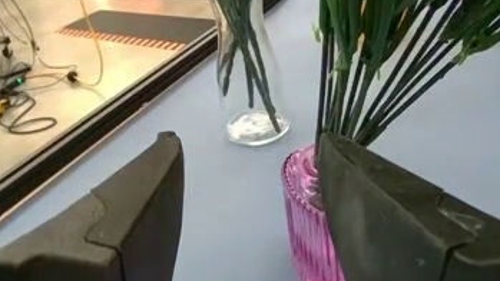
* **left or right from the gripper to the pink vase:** Right.
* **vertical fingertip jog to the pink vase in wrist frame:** Down by 11.4 centimetres.
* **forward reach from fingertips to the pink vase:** 8.9 centimetres.
